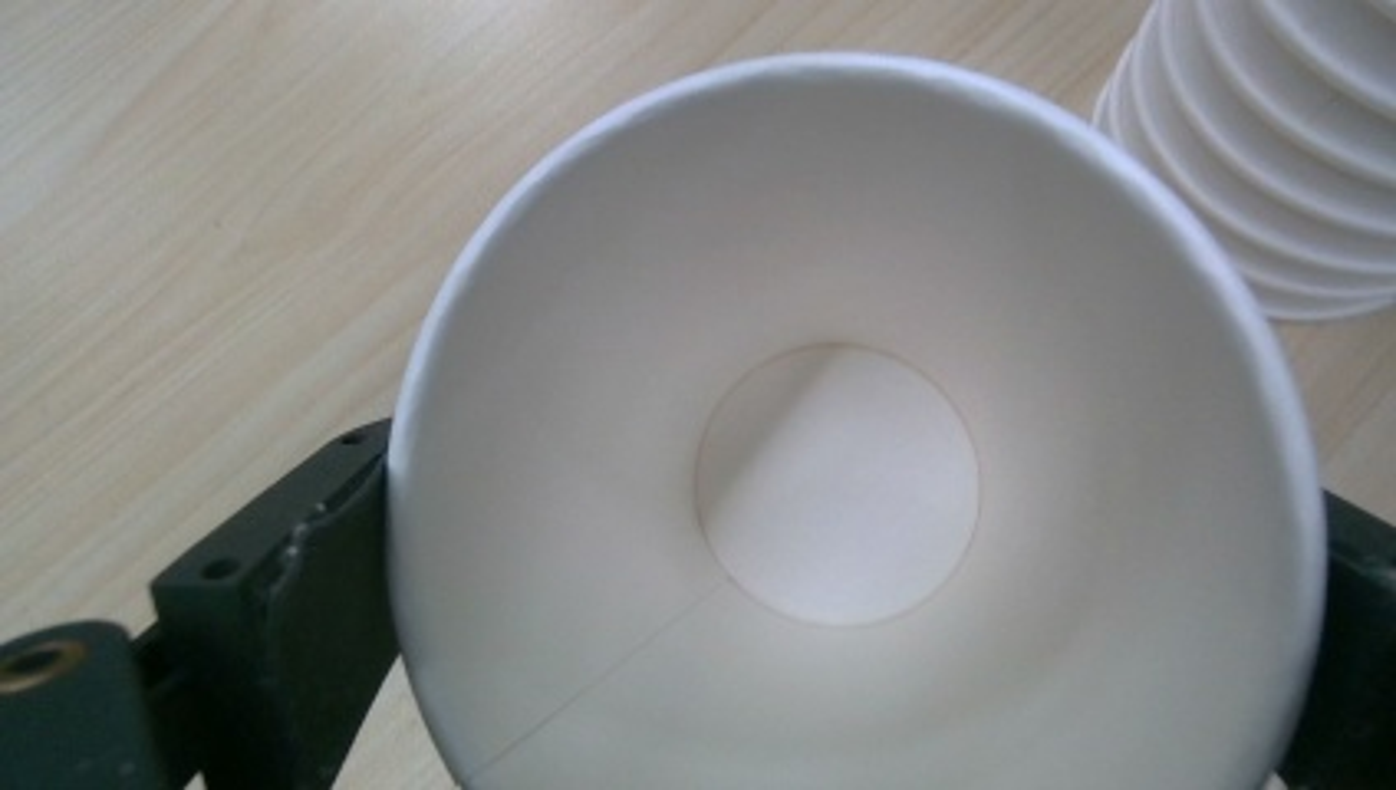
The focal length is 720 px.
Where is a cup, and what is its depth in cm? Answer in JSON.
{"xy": [857, 446], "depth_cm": 10.1}
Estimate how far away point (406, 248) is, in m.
0.196
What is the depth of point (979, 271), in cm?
7.6
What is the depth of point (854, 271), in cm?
8.5
